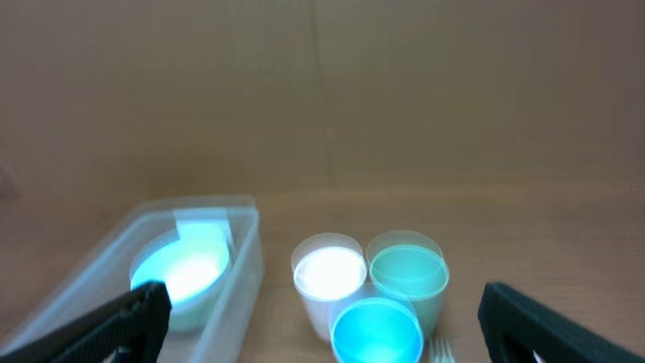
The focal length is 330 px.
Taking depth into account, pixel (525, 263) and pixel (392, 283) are 19.1 centimeters apart.
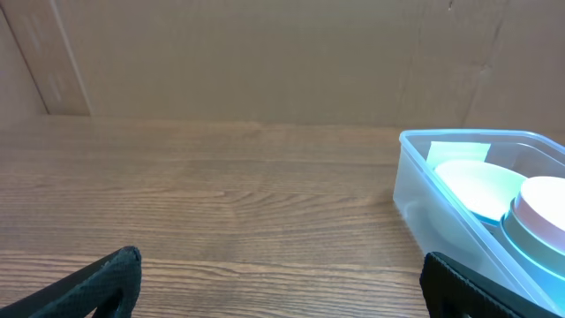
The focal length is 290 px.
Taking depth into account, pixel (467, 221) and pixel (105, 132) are 60.9 centimeters apart.
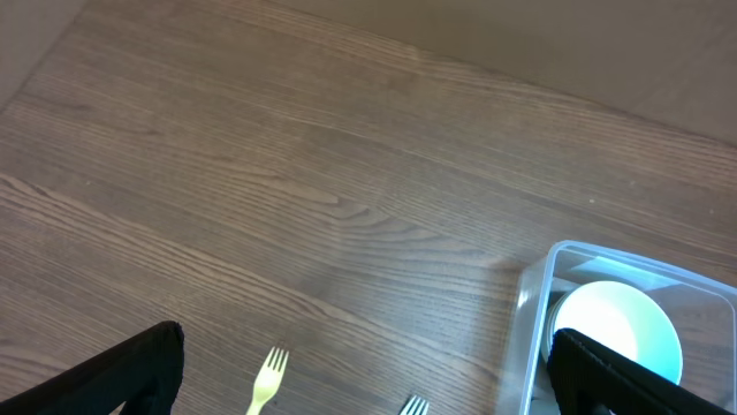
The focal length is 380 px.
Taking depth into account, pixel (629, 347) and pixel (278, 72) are 53.8 centimeters apart.
